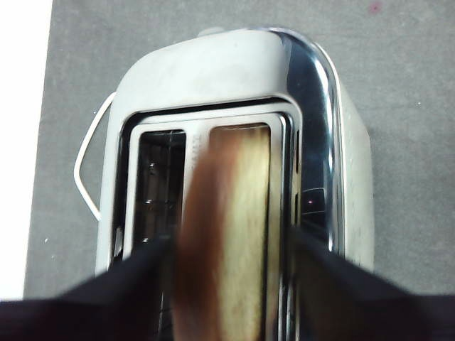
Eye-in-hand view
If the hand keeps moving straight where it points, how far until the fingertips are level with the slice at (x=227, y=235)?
0.006 m.
